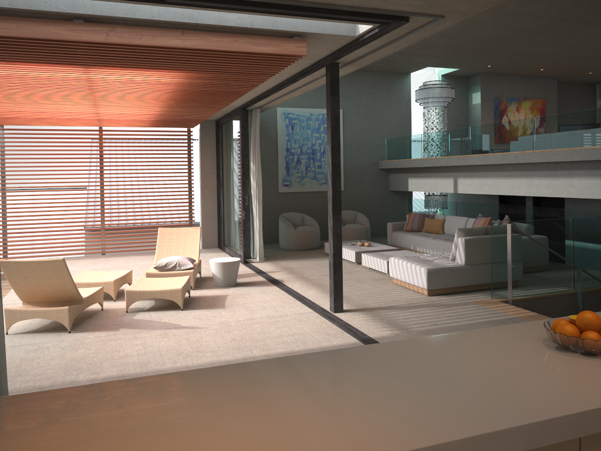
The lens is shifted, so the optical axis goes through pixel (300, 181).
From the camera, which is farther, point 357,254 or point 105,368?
point 357,254

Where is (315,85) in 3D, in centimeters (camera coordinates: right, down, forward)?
(22, -142, 764)

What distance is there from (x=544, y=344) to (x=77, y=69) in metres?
4.95

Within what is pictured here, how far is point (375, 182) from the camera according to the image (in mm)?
13467

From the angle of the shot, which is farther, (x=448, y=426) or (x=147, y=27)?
(x=147, y=27)

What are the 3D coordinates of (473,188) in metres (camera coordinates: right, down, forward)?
(3.47, 0.13, 10.38)

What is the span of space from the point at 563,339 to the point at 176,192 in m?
15.0

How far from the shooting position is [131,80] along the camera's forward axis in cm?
596

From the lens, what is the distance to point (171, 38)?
4.47 meters

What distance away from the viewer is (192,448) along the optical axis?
139 cm

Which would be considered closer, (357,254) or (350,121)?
(357,254)

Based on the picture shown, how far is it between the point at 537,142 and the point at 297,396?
817cm

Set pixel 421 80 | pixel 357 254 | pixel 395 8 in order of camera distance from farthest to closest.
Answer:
pixel 421 80
pixel 357 254
pixel 395 8

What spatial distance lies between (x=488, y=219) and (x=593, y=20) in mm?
4069

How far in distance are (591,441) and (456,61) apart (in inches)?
467

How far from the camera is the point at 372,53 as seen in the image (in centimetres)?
570

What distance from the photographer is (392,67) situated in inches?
511

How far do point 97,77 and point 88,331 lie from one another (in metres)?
2.80

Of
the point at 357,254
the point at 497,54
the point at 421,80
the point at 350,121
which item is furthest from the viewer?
the point at 421,80

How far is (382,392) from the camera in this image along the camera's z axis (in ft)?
5.65

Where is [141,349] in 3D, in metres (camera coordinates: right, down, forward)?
(-1.53, 1.61, 5.01)

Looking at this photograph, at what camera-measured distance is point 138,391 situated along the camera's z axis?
1762 mm

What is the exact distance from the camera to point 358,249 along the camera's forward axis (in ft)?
31.4
